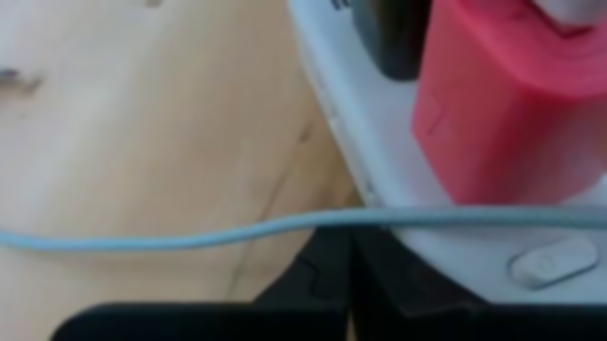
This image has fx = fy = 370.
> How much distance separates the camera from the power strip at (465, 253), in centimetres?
~8.8 cm
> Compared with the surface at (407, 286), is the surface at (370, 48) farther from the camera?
yes
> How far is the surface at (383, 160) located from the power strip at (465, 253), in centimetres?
~3.1 cm
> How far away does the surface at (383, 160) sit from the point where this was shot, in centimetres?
~10.1 cm
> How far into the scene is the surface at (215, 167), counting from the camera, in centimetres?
~15.0 cm
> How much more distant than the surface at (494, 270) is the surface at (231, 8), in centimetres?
~10.7 cm
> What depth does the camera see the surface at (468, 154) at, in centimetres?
~7.9 cm
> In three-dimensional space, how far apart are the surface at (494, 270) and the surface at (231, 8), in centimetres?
~17.3 cm
